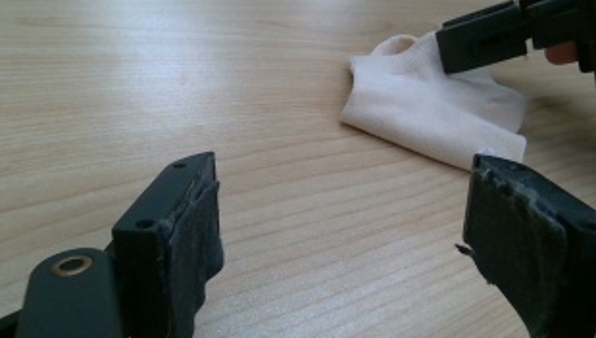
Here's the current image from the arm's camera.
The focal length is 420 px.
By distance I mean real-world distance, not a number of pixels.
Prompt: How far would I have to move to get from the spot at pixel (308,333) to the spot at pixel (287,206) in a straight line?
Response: 4.6 centimetres.

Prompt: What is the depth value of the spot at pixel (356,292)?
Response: 13.3 centimetres.

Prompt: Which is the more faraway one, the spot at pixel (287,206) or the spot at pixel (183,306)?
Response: The spot at pixel (287,206).

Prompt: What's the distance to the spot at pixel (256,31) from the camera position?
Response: 23.0 centimetres.

